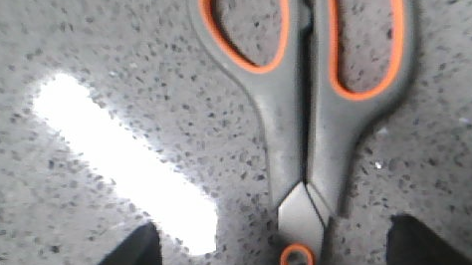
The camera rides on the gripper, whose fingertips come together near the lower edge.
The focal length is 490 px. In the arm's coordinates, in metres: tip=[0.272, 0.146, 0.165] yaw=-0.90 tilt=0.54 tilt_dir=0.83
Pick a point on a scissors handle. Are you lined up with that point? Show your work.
Scissors handle: pixel (343, 112)
Going straight down, the gripper lands at: (295, 243)
Error right in the picture ≈ 0.018 m
Error up in the picture ≈ 0.042 m
Picture right, in the arm's axes = (cos(yaw), sin(yaw)) = (cos(-0.90), sin(-0.90)) = (0.622, -0.783)
Picture up, in the arm's axes = (-sin(yaw), cos(yaw)) = (0.783, 0.622)
Move = error right × picture right + error up × picture up = 0.018 × (0.622, -0.783) + 0.042 × (0.783, 0.622) = (0.044, 0.012) m
Target = tip + move = (0.272, 0.146) + (0.044, 0.012) = (0.316, 0.158) m
Distance to move = √(0.044² + 0.012²) = 0.046 m
Lined up (within 0.02 m)? 0.046 ≥ 0.02, so no
